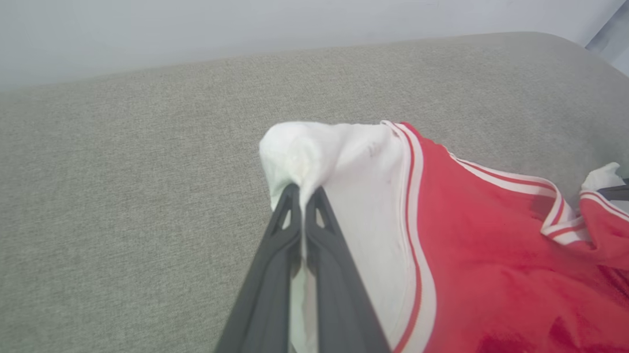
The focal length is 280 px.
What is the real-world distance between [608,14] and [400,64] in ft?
3.169

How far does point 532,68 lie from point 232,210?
44.6cm

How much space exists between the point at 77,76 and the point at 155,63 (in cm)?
12.6

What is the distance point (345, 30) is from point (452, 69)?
27.0 centimetres

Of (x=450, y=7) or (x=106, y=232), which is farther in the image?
(x=450, y=7)

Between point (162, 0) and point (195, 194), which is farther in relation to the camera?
point (162, 0)

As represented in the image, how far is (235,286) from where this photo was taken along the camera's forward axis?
0.175 meters

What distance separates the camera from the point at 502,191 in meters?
0.229

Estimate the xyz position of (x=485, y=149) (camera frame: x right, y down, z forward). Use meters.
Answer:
(0.163, -0.026, 0.268)

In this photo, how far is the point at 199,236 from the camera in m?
0.190

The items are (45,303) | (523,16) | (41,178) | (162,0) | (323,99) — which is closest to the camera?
(45,303)

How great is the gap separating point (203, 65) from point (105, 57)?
255 mm

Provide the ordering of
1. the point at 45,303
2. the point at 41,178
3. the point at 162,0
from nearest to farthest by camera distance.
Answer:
the point at 45,303, the point at 41,178, the point at 162,0

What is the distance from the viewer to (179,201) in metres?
0.204

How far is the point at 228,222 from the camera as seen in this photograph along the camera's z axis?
0.650 ft

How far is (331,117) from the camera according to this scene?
270mm

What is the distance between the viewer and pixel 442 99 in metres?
0.308

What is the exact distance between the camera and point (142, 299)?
165 mm

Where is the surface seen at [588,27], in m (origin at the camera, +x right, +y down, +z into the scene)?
(0.840, -0.456, 0.807)

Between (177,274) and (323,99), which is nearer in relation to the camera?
(177,274)

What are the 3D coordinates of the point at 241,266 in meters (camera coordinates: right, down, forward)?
(-0.048, 0.058, 0.182)

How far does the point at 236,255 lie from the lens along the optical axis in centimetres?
18.6

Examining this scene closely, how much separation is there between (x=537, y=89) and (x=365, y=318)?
42.0 cm
